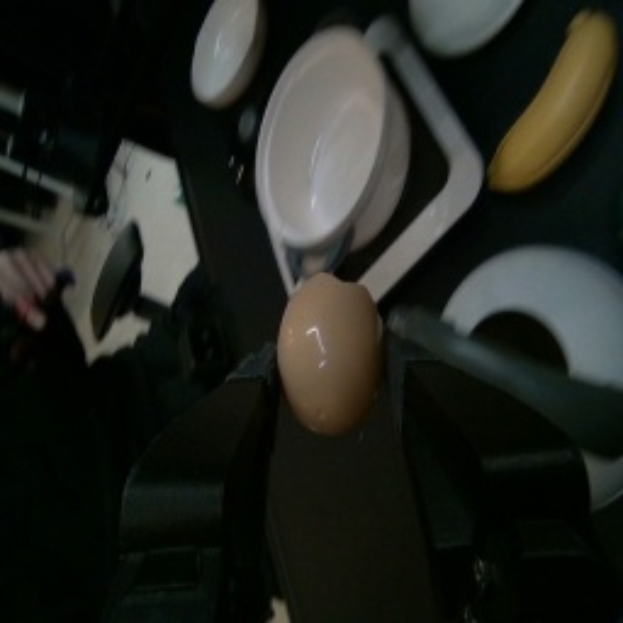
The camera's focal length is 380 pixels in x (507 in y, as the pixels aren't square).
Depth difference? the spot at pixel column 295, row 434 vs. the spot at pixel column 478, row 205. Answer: Approximately 9.8 centimetres.
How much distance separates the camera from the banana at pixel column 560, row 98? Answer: About 22.9 centimetres.
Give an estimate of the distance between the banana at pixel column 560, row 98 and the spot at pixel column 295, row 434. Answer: Estimated: 29.9 centimetres.
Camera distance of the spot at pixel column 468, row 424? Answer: Close to 8.3 centimetres.
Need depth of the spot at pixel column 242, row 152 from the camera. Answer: Depth: 49.8 centimetres.
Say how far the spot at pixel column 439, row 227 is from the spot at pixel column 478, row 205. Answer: ~3.8 centimetres
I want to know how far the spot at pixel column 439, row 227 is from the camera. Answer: I'd say 28.1 centimetres.
